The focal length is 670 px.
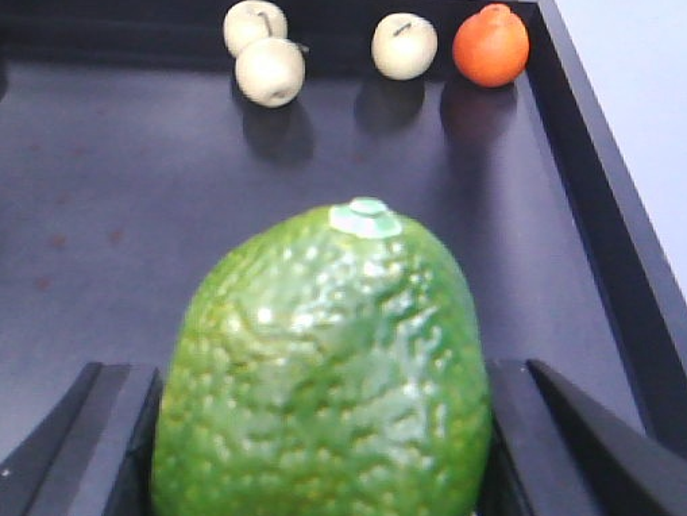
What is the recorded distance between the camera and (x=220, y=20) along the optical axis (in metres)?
0.923

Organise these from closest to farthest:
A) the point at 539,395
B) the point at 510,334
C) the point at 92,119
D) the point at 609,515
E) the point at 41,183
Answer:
1. the point at 609,515
2. the point at 539,395
3. the point at 510,334
4. the point at 41,183
5. the point at 92,119

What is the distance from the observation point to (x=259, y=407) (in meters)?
0.094

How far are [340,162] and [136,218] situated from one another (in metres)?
0.236

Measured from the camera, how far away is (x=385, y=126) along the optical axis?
810 mm

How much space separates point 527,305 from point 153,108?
0.494 meters

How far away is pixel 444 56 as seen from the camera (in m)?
0.919

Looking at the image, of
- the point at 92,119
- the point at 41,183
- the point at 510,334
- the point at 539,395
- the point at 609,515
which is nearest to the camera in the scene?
the point at 609,515

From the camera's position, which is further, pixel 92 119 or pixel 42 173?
pixel 92 119

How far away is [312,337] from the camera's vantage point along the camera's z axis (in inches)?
3.83

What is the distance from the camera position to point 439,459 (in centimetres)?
9.5

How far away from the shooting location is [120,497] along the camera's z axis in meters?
0.085

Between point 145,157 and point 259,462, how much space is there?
70.0cm

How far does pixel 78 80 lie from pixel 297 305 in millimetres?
835

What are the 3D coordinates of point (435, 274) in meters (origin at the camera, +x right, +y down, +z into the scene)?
(0.015, 0.003, 0.110)

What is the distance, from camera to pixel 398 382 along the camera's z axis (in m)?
0.097

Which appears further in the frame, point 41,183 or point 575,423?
point 41,183

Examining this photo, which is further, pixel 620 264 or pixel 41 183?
pixel 41 183

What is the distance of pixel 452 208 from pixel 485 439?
63.3 cm

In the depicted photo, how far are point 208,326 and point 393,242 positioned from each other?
0.107 feet

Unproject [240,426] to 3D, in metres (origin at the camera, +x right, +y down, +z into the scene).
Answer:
(-0.014, 0.024, 0.094)

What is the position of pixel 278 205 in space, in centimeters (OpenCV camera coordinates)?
(-6.9, -5.6, 70.6)

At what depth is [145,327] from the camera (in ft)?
1.940
